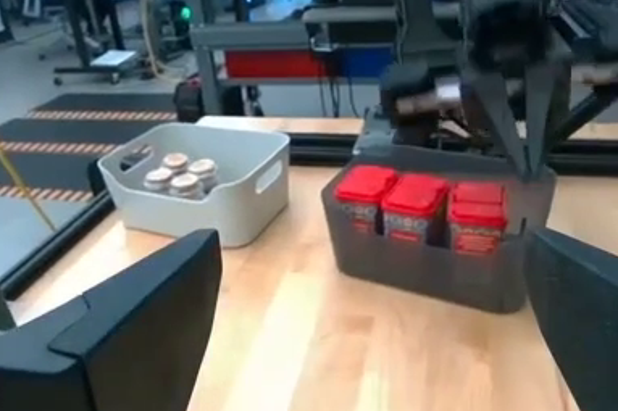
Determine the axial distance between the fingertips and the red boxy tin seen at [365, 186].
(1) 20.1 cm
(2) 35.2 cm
(2) 35.2 cm

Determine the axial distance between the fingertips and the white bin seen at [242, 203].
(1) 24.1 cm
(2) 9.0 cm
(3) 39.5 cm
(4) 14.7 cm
(3) 39.5 cm

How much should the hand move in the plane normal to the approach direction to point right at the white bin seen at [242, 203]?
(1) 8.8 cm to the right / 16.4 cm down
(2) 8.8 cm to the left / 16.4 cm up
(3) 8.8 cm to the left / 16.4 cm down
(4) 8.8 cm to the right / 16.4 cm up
(3) 8.8 cm to the left / 16.4 cm down

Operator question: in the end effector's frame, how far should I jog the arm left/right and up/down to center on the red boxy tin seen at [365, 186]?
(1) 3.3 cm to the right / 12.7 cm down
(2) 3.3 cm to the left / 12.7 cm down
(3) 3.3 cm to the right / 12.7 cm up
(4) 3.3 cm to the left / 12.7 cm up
(1) 3.3 cm to the right / 12.7 cm down

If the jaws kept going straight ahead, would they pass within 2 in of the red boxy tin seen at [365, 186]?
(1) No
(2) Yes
(1) No

